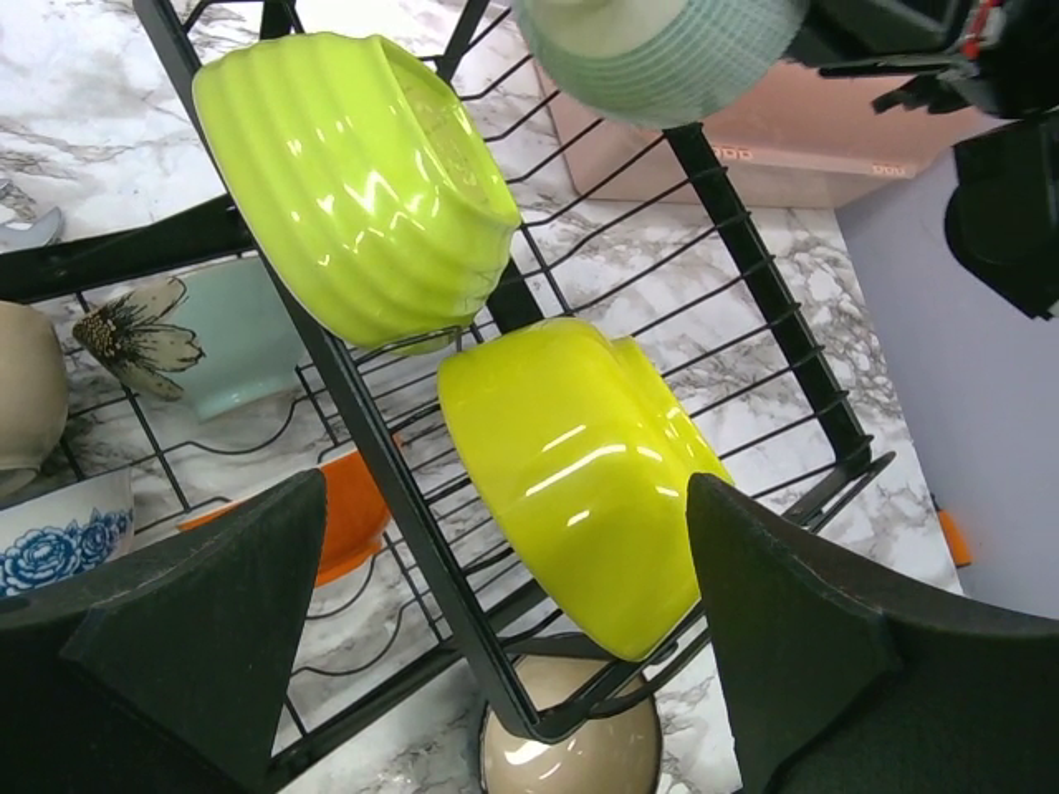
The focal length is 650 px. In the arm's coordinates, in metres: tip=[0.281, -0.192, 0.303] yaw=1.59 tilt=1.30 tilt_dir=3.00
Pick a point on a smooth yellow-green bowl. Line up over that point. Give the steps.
Smooth yellow-green bowl: at (579, 447)
Going straight down, the gripper lands at: (479, 500)
Offset right in the image ≈ 0.022 m
Offset up in the image ≈ 0.014 m
Image right, in the arm's axes = (cos(yaw), sin(yaw)) = (cos(1.59), sin(1.59)) = (-0.019, 1.000)
Image up, in the arm's axes = (-sin(yaw), cos(yaw)) = (-1.000, -0.019)
Move = offset right × image right + offset up × image up = 0.022 × (-0.019, 1.000) + 0.014 × (-1.000, -0.019) = (-0.014, 0.022) m
Goal = tip + move = (0.281, -0.192) + (-0.014, 0.022) = (0.267, -0.170) m
Length of the move = √((-0.014)² + 0.022²) = 0.026 m
Already lined up (within 0.02 m)? 0.026 ≥ 0.02, so no
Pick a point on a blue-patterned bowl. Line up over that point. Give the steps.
Blue-patterned bowl: at (63, 533)
Going straight down, the gripper lands at: (479, 500)
Offset right in the image ≈ -0.105 m
Offset up in the image ≈ 0.009 m, ignoring height (the point only appears below the landing spot because of the viewpoint)
Image right, in the arm's axes = (cos(yaw), sin(yaw)) = (cos(1.59), sin(1.59)) = (-0.019, 1.000)
Image up, in the arm's axes = (-sin(yaw), cos(yaw)) = (-1.000, -0.019)
Move = offset right × image right + offset up × image up = -0.105 × (-0.019, 1.000) + 0.009 × (-1.000, -0.019) = (-0.007, -0.105) m
Goal = tip + move = (0.281, -0.192) + (-0.007, -0.105) = (0.274, -0.297) m
Length of the move = √((-0.007)² + (-0.105)²) = 0.105 m
Already lined up (within 0.02 m)? 0.105 ≥ 0.02, so no
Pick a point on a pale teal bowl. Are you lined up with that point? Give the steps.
Pale teal bowl: at (207, 339)
Going straight down, the gripper lands at: (479, 500)
Offset right in the image ≈ -0.068 m
Offset up in the image ≈ 0.101 m
Image right, in the arm's axes = (cos(yaw), sin(yaw)) = (cos(1.59), sin(1.59)) = (-0.019, 1.000)
Image up, in the arm's axes = (-sin(yaw), cos(yaw)) = (-1.000, -0.019)
Move = offset right × image right + offset up × image up = -0.068 × (-0.019, 1.000) + 0.101 × (-1.000, -0.019) = (-0.100, -0.070) m
Goal = tip + move = (0.281, -0.192) + (-0.100, -0.070) = (0.181, -0.262) m
Length of the move = √((-0.100)² + (-0.070)²) = 0.122 m
Lined up (within 0.02 m)? 0.122 ≥ 0.02, so no
